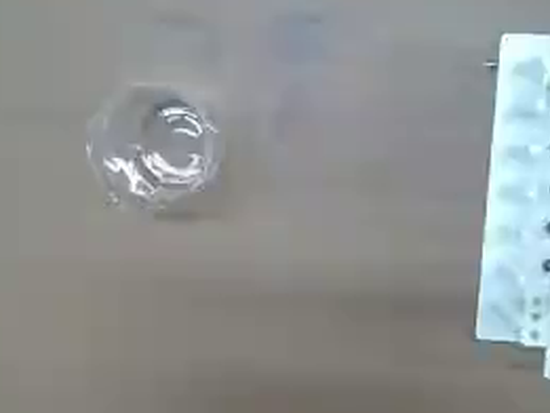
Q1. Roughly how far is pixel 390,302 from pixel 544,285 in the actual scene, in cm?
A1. Around 11.1cm

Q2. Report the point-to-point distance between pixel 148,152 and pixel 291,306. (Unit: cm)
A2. Around 15.4cm

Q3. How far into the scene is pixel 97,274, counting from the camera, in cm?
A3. Around 61.1cm

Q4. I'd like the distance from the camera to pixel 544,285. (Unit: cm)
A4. Around 57.7cm

